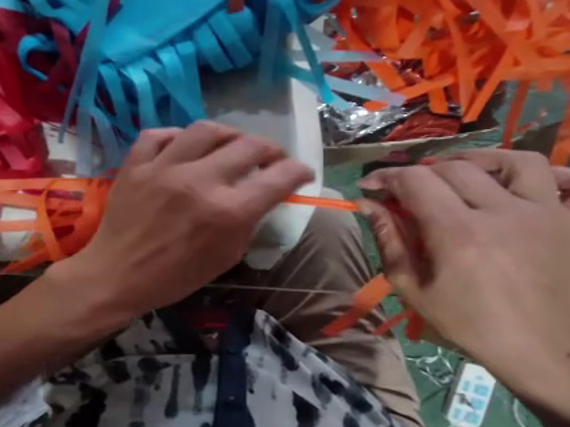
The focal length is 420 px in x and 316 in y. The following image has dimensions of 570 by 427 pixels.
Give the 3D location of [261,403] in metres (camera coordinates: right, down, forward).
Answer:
(-0.025, 0.233, 0.408)

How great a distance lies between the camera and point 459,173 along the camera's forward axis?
0.817 feet

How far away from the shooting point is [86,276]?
0.203 m

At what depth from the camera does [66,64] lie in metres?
0.229

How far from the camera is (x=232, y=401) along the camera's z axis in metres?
0.397

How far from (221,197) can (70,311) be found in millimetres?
108

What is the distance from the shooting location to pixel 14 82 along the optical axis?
22.5 cm

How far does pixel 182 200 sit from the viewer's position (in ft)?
0.639

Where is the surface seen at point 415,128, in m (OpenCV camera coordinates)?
(0.260, -0.236, 0.984)

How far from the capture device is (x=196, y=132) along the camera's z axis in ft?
0.699

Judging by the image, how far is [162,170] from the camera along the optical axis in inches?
8.05

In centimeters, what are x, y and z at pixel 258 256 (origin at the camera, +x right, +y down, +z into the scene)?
(-2.7, 5.4, 40.6)

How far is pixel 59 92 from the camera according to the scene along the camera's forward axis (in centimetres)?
23.2
